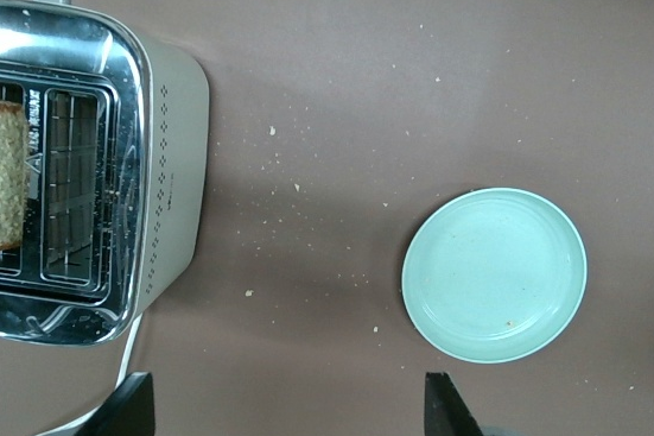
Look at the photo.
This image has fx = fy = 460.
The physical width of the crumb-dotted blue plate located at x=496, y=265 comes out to 7.9 inches.
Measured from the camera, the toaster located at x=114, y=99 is 12.3 inches away.
